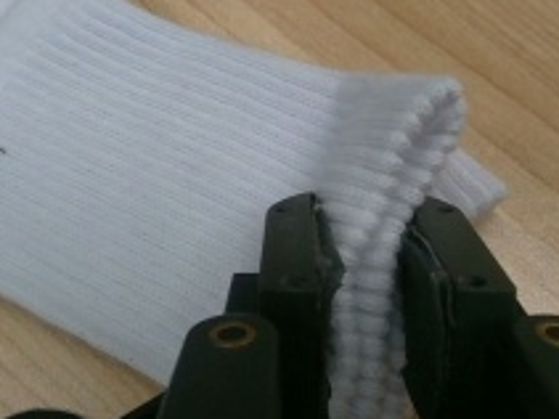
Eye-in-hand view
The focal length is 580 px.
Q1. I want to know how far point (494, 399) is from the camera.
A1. about 0.071m

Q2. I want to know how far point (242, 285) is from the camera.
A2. about 0.083m

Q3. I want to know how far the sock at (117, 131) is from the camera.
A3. about 0.112m

